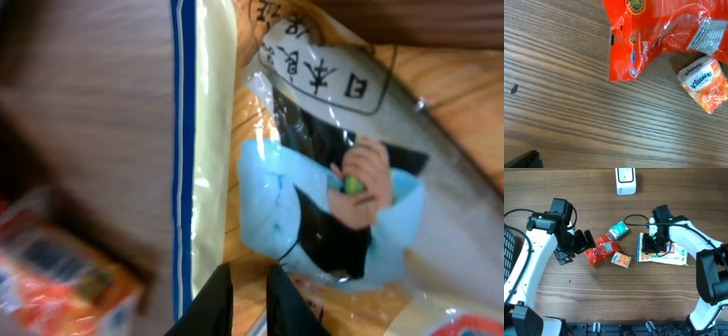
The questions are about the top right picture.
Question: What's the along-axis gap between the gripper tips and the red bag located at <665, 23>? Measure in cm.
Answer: Roughly 11.8 cm.

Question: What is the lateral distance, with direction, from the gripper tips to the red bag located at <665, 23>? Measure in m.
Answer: Right: 0.023 m.

